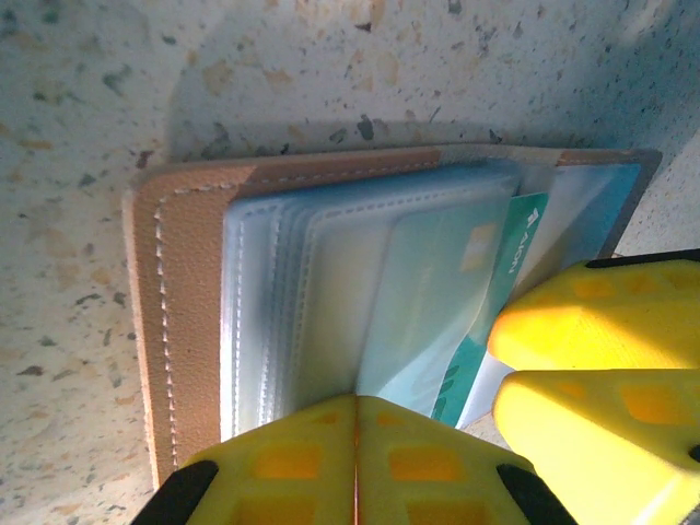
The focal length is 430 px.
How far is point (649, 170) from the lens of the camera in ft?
0.476

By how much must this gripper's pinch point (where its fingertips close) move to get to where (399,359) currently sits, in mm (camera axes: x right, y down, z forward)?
(10, -12, 4)

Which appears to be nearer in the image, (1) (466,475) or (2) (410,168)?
(1) (466,475)

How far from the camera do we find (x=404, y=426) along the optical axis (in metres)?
0.074

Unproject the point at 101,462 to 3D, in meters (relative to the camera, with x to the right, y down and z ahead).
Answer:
(-0.044, 0.036, 0.075)

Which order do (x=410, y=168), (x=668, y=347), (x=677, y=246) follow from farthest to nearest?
(x=677, y=246)
(x=668, y=347)
(x=410, y=168)

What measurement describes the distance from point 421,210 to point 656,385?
0.202ft

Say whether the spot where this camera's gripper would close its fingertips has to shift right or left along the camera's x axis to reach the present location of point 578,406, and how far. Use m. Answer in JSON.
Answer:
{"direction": "right", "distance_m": 0.045}

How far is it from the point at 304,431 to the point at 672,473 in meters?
0.063

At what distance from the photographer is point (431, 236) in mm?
82

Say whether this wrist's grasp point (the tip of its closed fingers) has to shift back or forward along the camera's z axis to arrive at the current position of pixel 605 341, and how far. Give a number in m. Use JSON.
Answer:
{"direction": "forward", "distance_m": 0.022}

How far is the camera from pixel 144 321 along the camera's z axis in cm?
6.3

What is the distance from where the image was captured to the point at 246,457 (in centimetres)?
6.5

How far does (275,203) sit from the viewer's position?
0.205 ft

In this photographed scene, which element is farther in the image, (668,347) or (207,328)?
(668,347)

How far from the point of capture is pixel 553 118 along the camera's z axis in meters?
0.112

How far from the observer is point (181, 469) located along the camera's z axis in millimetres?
61

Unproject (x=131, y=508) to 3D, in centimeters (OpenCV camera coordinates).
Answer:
(-4.4, 5.0, 8.6)

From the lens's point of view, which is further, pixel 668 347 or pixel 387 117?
pixel 668 347

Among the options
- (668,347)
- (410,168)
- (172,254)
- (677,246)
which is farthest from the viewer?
(677,246)

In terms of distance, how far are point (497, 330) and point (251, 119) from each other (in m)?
0.092

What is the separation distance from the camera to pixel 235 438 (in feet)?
0.230

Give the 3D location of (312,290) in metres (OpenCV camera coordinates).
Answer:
(-0.006, 0.005, 0.070)

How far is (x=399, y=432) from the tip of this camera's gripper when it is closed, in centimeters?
2.3

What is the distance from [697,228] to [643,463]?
308 millimetres

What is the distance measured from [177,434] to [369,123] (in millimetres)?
66

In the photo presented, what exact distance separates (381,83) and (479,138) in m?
0.034
